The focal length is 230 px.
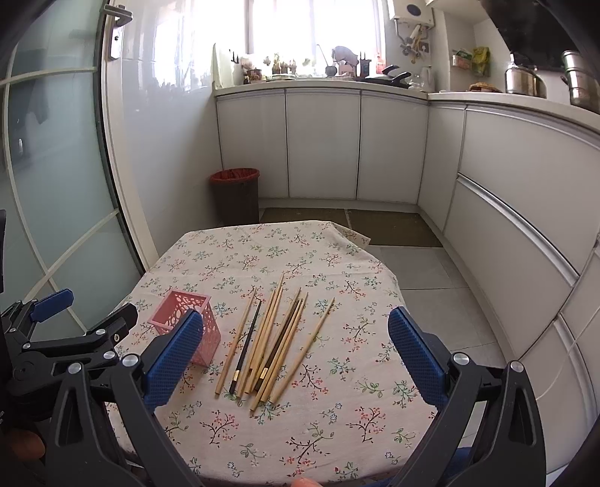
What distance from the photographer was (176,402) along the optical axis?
0.260m

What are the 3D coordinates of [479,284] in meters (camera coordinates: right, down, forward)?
(0.711, 0.138, 0.677)

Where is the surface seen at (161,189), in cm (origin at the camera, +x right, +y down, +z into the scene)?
(-50.6, -22.2, 74.9)

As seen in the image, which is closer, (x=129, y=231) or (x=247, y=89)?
(x=129, y=231)

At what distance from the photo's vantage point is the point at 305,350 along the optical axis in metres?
0.349

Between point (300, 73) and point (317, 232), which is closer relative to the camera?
point (317, 232)

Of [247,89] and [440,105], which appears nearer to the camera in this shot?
[440,105]

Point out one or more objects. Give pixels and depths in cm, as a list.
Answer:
- holder (211, 334): 33.4 cm
- chopsticks (274, 337): 37.3 cm

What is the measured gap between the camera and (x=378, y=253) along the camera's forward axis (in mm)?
1024

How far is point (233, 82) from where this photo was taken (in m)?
1.221

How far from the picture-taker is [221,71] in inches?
39.50

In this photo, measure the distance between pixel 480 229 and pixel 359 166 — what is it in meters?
0.760

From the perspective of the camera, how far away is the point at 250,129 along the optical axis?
1.163m

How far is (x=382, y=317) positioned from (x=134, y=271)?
618 mm

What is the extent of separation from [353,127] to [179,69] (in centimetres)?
92.2

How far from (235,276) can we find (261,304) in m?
0.111

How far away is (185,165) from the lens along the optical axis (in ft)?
2.931

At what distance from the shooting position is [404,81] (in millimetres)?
1011
